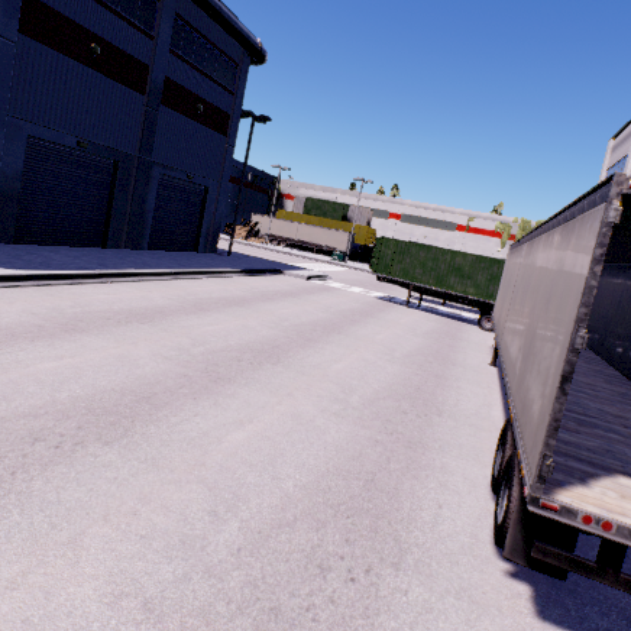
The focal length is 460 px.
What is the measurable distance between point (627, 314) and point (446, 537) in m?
8.62

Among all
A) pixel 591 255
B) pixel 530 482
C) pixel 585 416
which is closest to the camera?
pixel 591 255

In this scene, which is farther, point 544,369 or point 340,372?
point 340,372

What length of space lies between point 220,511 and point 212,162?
91.3ft

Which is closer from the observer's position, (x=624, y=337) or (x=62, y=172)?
(x=624, y=337)

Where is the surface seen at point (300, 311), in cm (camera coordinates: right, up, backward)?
(-59, 22, -1798)

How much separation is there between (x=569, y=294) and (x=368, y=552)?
3.29 metres

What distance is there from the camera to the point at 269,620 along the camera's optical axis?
3.96 meters

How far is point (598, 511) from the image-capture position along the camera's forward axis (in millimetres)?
3976

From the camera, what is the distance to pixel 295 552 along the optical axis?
4797 millimetres

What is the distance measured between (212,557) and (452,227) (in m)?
73.8

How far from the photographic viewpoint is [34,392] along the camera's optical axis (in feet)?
22.9

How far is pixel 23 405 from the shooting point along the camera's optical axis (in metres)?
6.53

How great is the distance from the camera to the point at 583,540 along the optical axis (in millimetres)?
6086

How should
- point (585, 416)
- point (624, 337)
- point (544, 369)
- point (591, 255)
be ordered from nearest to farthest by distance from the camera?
point (591, 255) → point (544, 369) → point (585, 416) → point (624, 337)

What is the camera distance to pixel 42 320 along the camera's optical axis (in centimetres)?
1043

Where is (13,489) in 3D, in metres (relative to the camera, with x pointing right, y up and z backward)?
(-3.04, -1.73, -4.83)

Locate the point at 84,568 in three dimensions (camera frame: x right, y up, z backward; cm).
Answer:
(-194, -210, -408)

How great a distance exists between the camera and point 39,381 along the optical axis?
738 centimetres

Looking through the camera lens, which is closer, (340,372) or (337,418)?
(337,418)

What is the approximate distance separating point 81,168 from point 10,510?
20218mm

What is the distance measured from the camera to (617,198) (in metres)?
3.57

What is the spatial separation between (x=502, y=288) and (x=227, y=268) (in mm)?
14766
